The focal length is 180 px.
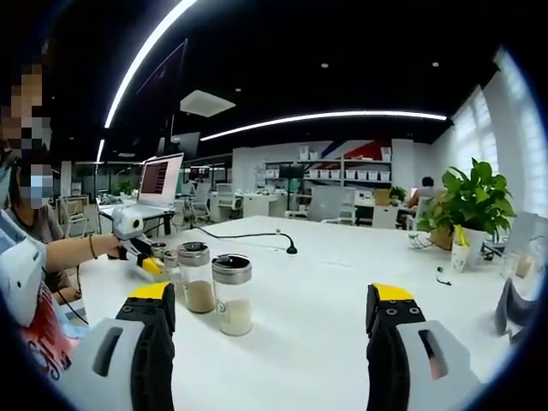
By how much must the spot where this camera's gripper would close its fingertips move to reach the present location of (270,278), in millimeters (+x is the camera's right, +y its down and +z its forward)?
(-17, 126, 295)

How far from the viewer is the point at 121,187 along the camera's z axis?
246.2 centimetres

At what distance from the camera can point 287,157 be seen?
5.56m

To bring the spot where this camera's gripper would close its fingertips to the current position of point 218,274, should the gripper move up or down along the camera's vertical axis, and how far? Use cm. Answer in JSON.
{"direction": "down", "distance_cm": 3.2}

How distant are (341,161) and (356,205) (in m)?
2.63

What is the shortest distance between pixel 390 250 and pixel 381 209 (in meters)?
2.18

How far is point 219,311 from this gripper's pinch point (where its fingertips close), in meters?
0.16

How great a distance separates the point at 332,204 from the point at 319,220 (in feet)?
0.80

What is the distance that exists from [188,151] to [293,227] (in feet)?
5.10

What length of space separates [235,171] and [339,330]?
19.418ft

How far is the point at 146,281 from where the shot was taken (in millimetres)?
329

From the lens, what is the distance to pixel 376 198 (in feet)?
8.33

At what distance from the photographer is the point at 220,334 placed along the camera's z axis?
218mm

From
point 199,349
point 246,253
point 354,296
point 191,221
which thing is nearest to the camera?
point 199,349

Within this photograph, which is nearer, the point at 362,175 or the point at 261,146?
the point at 362,175

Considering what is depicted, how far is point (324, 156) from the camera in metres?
5.20

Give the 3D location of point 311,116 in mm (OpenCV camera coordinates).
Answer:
(826, -1882, 3466)

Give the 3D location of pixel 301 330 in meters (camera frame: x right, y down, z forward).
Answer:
(0.047, 0.200, 0.238)

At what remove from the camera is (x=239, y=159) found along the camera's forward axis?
5.82 meters

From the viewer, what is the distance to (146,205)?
0.74 metres

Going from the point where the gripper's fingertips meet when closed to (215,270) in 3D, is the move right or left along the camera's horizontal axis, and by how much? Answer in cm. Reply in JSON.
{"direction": "left", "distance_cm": 8.4}

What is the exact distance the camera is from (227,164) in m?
5.79

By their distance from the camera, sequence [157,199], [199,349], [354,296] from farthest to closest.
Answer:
[157,199] > [354,296] > [199,349]

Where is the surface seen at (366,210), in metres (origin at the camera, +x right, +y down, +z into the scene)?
(1.686, 0.087, 2.955)

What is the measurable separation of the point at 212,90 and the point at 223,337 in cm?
334.5

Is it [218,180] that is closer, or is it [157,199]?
[157,199]
